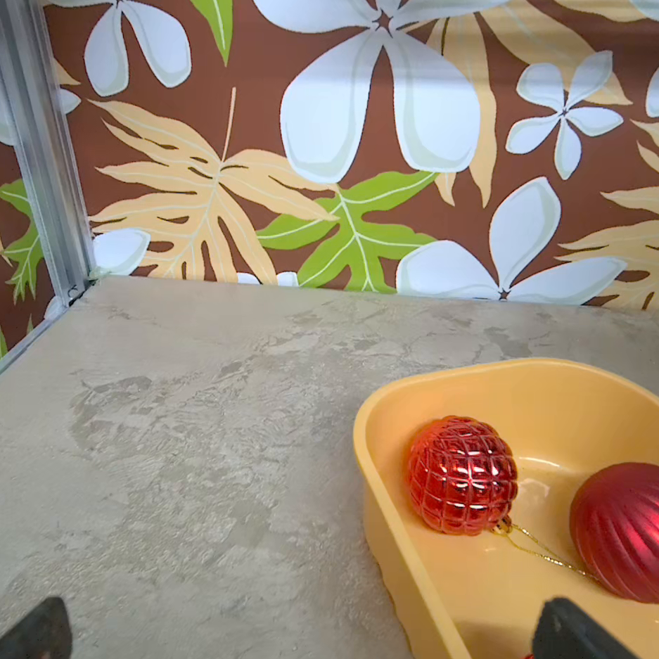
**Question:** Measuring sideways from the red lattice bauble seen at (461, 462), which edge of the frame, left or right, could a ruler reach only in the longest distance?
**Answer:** left

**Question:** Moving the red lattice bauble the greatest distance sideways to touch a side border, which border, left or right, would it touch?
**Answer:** left

